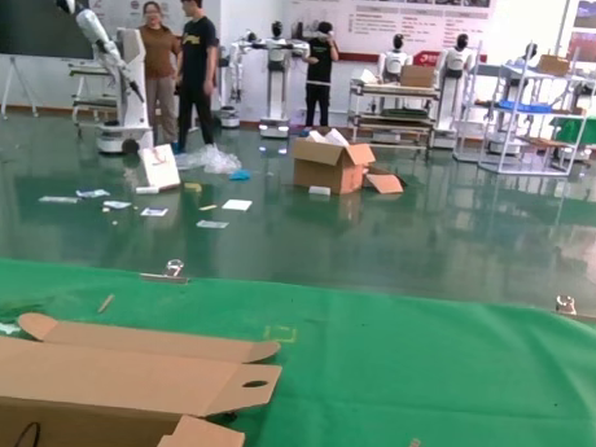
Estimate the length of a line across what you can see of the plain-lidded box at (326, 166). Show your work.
Actual size ≈ 55.7 cm
Edge pixels: (294, 164), (362, 170)
Apparent size = √((362 − 294)² + (170 − 164)²) = 68 px
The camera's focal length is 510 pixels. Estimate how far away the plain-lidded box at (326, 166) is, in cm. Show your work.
Depth = focal length × actual size ÷ apparent size = 510 × 55.7 ÷ 68 = 417.8 cm
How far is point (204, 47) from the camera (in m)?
4.387
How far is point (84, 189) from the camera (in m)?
3.678
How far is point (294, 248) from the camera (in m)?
3.012
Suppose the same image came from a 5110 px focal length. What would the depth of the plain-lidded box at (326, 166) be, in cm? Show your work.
Depth = focal length × actual size ÷ apparent size = 5110 × 55.7 ÷ 68 = 4185.7 cm
